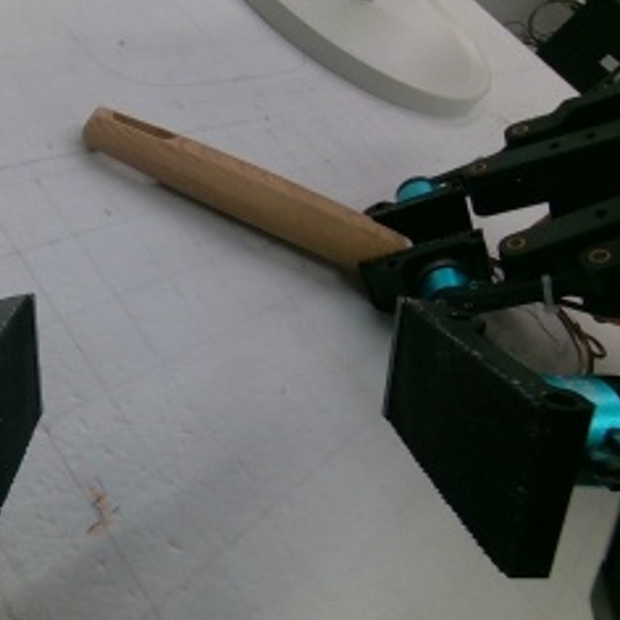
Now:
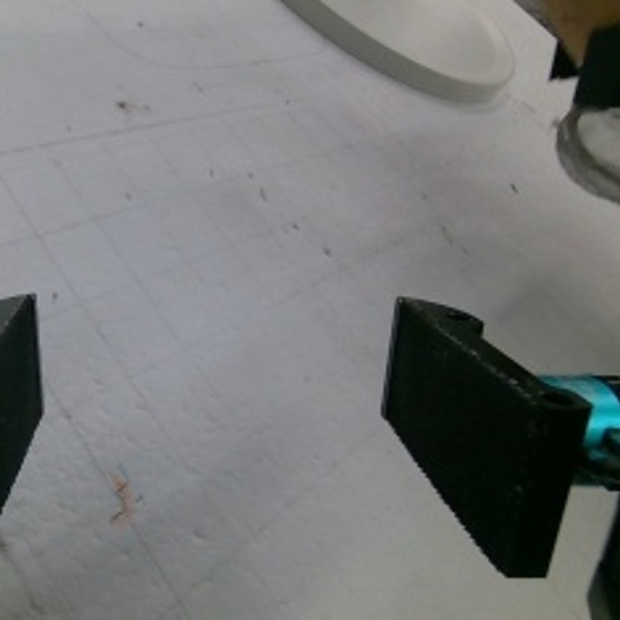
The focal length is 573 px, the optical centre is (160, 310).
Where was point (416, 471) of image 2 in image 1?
[390, 480]
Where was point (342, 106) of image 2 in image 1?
[321, 121]
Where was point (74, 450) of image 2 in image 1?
[52, 463]
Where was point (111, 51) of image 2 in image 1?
[93, 69]
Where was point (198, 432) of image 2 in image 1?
[175, 443]
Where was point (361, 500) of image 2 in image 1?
[335, 509]
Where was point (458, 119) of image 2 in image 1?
[435, 133]
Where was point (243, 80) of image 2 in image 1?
[222, 97]
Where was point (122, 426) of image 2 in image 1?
[99, 439]
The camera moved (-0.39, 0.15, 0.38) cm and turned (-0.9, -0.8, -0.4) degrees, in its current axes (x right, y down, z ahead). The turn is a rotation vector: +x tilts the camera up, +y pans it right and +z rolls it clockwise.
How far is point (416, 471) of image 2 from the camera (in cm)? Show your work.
In image 1: (390, 480)
Lens distortion: small
Without the rotation = (390, 480) rotated by (0.9, 0.8, 0.4) degrees = (397, 473)
Disparity in x = 397 - 416 = -19 px
Pixels from centre = 397 - 160 = 237 px
Depth = (focal length * move right - pixels from centre * move ahead) / disparity = (573 * (-0.39) - 237 * 0.38) / (-19) = (-223.47 - 90.06) / (-19) = -313.53 / (-19) = 16.5 cm
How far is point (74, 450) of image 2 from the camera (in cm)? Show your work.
In image 1: (52, 463)
Lens distortion: small
Without the rotation = (52, 463) rotated by (0.9, 0.8, 0.4) degrees = (60, 452)
Disparity in x = 60 - 74 = -14 px
Pixels from centre = 60 - 160 = -100 px
Depth = (focal length * move right - pixels from centre * move ahead) / disparity = (573 * (-0.39) - (-100) * 0.38) / (-14) = (-223.47 - (-38)) / (-14) = -185.47 / (-14) = 13.2 cm
